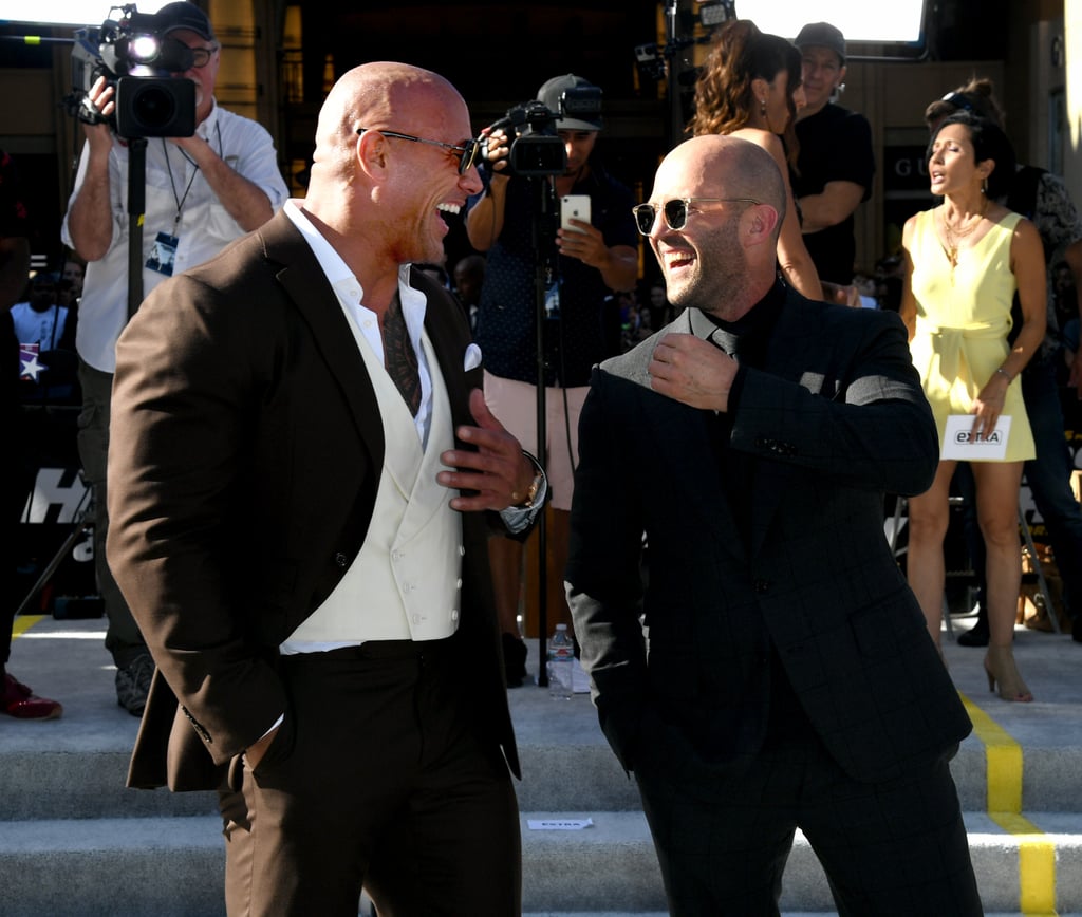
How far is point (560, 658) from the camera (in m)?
5.148
